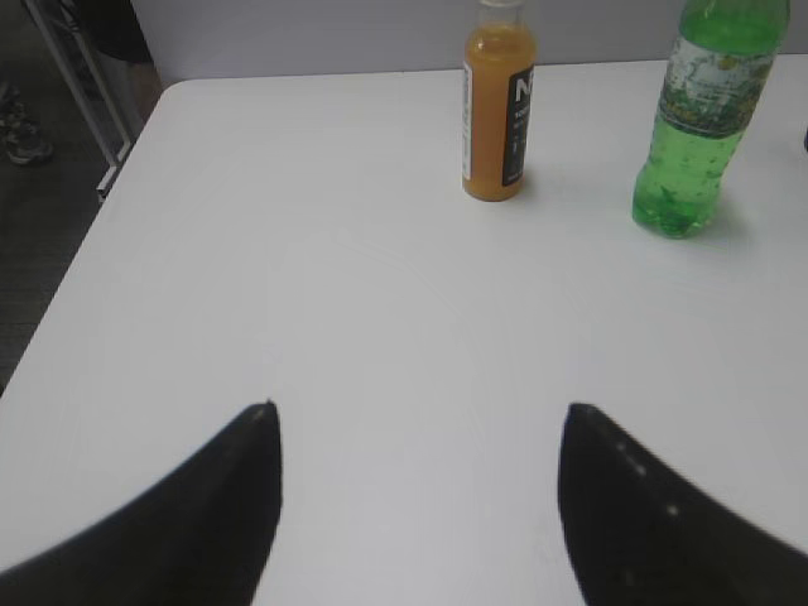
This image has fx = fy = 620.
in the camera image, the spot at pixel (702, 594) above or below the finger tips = Below.
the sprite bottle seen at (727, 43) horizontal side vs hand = Right.
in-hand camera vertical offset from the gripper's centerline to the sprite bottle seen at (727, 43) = Up by 3.0 in.
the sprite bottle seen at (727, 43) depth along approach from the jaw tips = 10.7 in.
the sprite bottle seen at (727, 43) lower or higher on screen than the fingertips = Higher.
